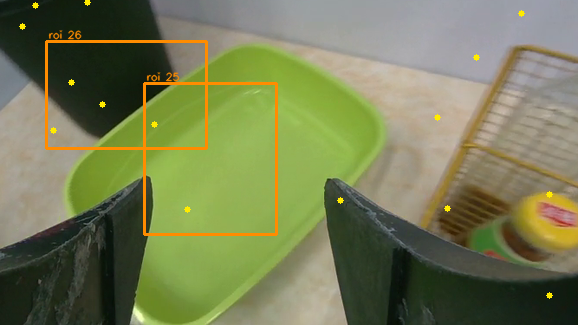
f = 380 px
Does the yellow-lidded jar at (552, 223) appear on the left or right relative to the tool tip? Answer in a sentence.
From the hand's current position, the yellow-lidded jar at (552, 223) is to the right.
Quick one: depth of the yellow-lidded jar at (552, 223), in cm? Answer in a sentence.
Looking through the camera, the yellow-lidded jar at (552, 223) is about 20.4 centimeters away.
